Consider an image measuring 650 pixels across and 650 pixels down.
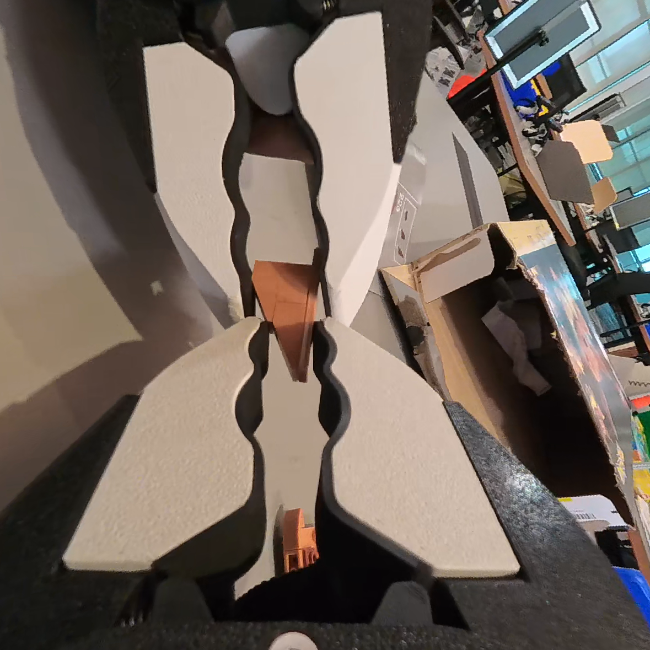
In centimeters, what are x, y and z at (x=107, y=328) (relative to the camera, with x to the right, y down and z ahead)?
(-8.3, 0.2, 16.2)

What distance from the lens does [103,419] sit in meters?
0.084

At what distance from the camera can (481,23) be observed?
324.8 centimetres

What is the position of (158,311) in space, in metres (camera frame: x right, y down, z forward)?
(-0.071, -0.005, 0.183)

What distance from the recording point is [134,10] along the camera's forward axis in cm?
13.1

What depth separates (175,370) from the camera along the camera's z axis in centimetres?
10.0

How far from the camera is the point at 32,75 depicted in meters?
0.179

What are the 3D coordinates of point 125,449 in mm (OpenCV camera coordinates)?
(-37, 23, 77)

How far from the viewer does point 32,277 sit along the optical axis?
0.485ft

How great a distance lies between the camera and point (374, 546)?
0.066 meters

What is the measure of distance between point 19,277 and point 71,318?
21 mm

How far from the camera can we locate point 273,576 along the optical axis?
177 mm

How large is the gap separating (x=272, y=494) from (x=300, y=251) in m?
0.151

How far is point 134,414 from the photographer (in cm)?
8.6

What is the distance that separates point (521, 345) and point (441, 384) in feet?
0.747

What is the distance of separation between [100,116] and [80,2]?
0.065 meters
